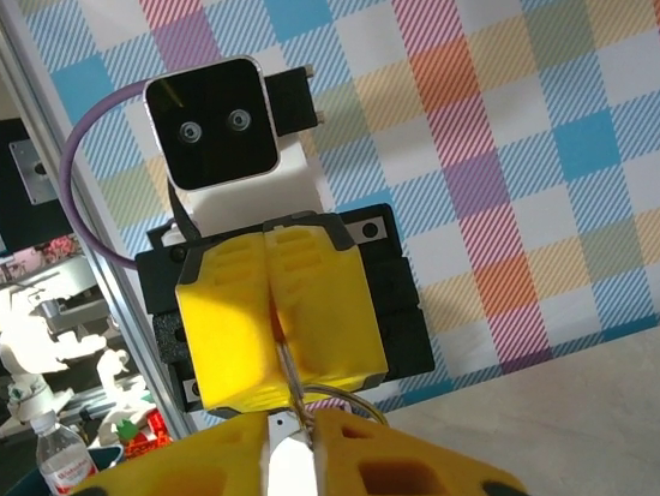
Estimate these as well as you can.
Prompt: Vertically, in the tool's frame, how far is it from the tool tip's line to the key @ x=287, y=371?
Response: up 0.8 cm

Prompt: Along the line the hand is pointing, how far ahead of the fingertips does the key @ x=287, y=371 lie?
Response: about 1.1 cm

